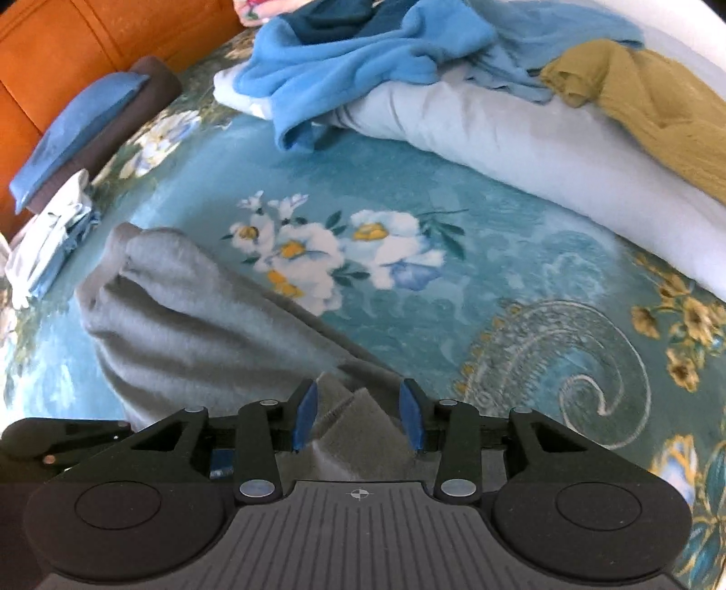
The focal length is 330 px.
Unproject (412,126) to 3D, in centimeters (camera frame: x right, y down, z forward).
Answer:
(5.4, -19.0, 31.1)

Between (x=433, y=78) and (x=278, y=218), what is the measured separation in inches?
9.03

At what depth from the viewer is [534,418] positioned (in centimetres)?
8.4

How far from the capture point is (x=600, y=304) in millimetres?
224

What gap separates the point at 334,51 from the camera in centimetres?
31.1

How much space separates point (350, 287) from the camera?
28.4 centimetres

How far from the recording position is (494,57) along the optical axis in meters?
0.31

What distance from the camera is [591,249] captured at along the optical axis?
246 millimetres

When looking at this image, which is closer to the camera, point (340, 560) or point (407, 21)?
point (340, 560)

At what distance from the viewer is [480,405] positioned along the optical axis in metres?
0.22

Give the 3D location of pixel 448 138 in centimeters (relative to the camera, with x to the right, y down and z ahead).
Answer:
(8.7, -16.9, 29.4)

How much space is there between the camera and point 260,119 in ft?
1.49

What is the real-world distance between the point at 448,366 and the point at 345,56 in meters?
0.33

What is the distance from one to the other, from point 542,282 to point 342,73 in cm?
28.6

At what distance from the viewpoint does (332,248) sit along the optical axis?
308 mm

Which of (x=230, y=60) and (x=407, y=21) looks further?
(x=230, y=60)

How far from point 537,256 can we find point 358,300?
0.16m

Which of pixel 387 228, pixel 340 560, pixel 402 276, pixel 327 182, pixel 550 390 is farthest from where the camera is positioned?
pixel 327 182

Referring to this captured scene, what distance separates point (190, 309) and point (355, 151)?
0.25 metres

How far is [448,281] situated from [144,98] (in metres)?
0.78

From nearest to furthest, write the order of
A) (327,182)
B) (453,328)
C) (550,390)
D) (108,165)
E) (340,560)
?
(340,560), (550,390), (453,328), (327,182), (108,165)

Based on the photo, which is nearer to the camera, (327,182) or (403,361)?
(403,361)

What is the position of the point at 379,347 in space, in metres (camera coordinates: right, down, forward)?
(0.015, 0.027, 0.255)
